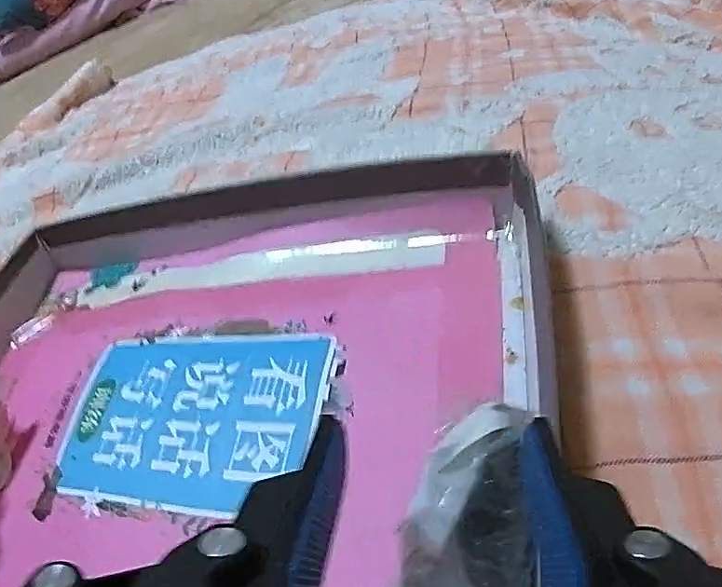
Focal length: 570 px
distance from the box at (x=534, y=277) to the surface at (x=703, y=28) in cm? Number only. 38.7
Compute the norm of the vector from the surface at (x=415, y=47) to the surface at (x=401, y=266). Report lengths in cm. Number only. 32.5
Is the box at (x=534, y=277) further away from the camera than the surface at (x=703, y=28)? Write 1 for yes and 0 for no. 0
